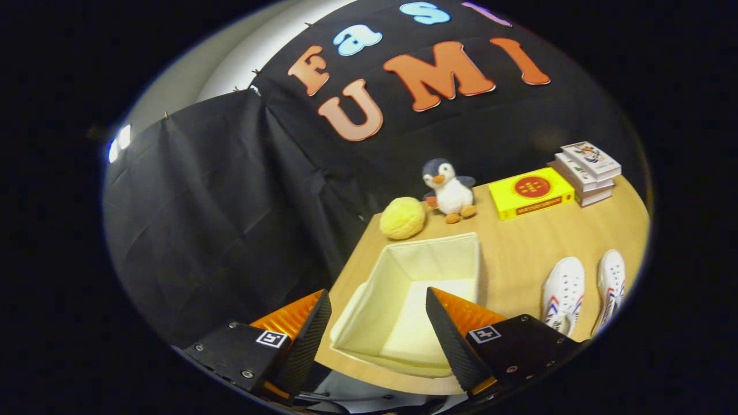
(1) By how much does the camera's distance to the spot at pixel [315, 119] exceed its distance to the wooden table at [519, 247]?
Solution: Roughly 48.9cm.
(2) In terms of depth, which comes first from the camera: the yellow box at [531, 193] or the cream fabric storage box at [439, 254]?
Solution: Closer: the cream fabric storage box
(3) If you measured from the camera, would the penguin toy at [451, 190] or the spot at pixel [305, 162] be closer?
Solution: The penguin toy at [451, 190] sits closer.
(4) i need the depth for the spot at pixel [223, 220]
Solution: Looks like 64.0cm.
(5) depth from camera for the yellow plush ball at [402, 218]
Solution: About 59.7cm from the camera.
